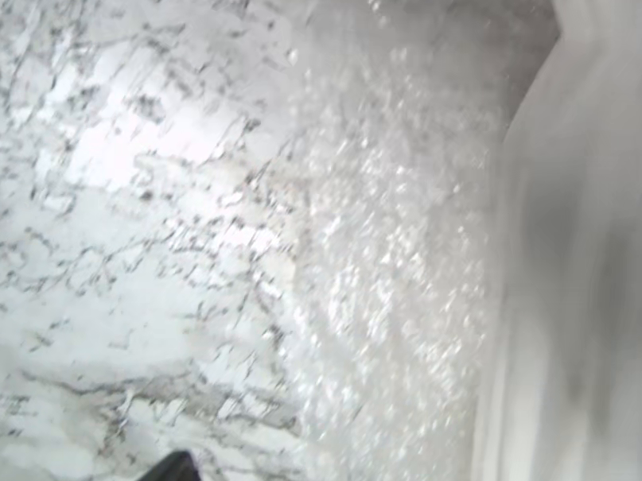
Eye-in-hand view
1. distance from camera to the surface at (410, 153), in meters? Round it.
0.17 m
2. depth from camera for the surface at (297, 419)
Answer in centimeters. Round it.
21 cm
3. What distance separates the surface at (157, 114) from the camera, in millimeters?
171 mm
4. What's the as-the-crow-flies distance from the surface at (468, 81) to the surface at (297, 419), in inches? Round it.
5 in
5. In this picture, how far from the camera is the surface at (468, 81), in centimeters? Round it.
16 cm
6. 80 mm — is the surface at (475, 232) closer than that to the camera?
no
